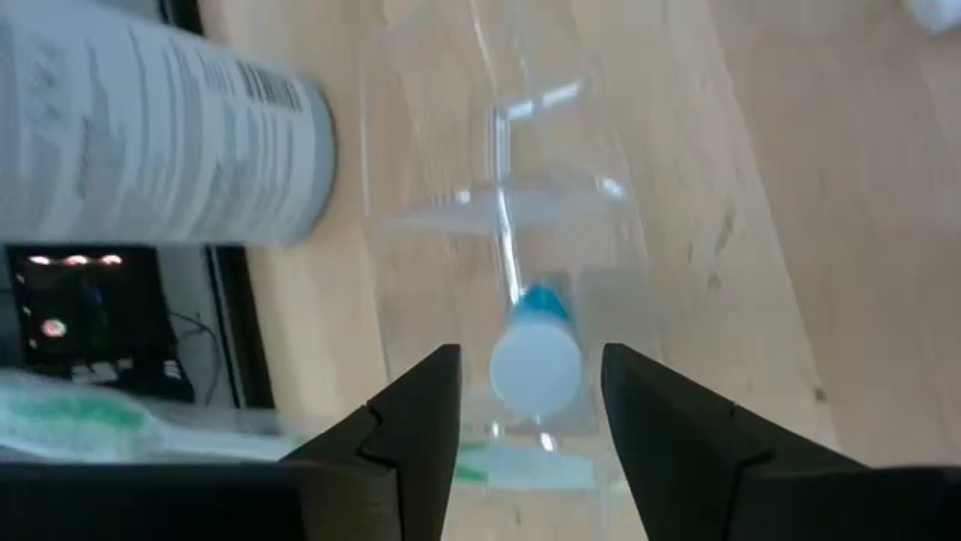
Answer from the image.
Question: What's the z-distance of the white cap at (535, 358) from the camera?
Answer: 0.109 m

